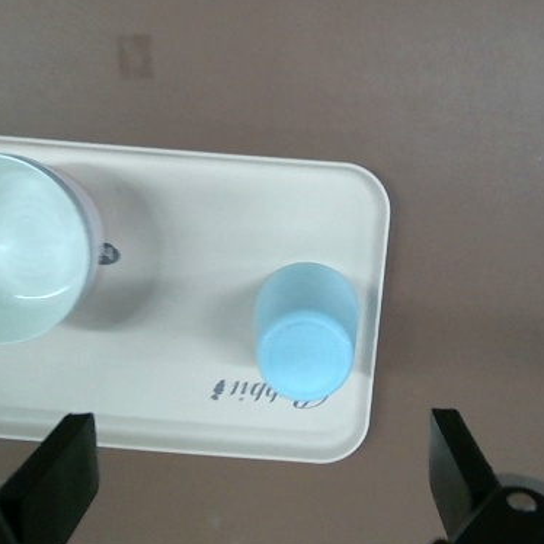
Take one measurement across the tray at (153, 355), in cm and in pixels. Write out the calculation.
Physical size ≈ 22.3 cm
Opposite edges: (153, 450), (176, 151)
Size in pixels = √((176 − 153)² + (450 − 151)²) = 300 px
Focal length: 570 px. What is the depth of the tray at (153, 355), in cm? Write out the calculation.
Depth = focal length × physical size ÷ size in pixels = 570 × 22.3 ÷ 300 = 42.4 cm
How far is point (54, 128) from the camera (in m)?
0.390
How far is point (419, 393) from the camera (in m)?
0.414
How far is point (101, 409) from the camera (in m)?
0.415
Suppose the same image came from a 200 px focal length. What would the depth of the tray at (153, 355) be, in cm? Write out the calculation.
Depth = focal length × physical size ÷ size in pixels = 200 × 22.3 ÷ 300 = 14.9 cm
